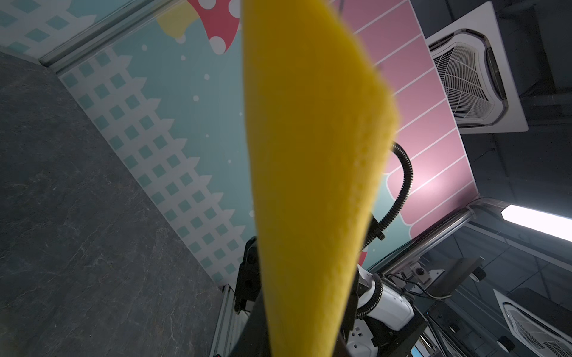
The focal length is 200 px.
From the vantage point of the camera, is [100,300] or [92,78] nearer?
[100,300]

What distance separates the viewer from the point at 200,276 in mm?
557

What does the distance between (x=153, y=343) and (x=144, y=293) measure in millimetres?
80

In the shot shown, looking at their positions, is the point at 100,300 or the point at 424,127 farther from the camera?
the point at 424,127

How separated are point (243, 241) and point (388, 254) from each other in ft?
1.726

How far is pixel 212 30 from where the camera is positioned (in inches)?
21.68

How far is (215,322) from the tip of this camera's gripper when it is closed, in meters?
0.553

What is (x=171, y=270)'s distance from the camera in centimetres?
47.4

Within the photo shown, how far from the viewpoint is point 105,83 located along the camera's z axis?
53.4 cm

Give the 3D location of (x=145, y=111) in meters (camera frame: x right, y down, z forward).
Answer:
(-0.402, -0.160, 0.556)

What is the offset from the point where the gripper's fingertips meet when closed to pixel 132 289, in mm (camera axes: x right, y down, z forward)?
(-286, 150, 270)

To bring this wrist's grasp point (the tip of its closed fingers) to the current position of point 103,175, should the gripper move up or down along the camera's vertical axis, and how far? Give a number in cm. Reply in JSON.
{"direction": "up", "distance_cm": 4.5}

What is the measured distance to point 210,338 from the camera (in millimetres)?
470

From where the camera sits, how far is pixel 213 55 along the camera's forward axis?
55.8 cm

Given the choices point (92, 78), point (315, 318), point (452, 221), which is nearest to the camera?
point (315, 318)

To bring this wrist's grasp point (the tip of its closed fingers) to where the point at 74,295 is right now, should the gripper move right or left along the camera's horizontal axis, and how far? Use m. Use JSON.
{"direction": "left", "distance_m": 0.306}

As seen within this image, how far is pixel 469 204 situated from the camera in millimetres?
742

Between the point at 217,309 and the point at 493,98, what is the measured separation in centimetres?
233.7

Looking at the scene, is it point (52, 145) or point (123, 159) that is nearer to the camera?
point (52, 145)

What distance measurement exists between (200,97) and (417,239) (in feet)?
2.824

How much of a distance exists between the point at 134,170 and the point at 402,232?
0.895 m

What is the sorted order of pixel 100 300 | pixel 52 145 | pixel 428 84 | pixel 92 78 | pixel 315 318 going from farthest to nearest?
pixel 428 84 > pixel 92 78 > pixel 52 145 > pixel 100 300 > pixel 315 318

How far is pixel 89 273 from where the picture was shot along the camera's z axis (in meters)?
0.317

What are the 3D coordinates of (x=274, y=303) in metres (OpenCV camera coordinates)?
(-0.005, 0.043, 0.071)

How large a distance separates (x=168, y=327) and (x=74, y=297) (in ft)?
0.556

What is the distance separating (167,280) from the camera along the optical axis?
0.446 meters

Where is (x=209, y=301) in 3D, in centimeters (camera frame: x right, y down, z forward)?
(-21.6, 32.3, 53.5)
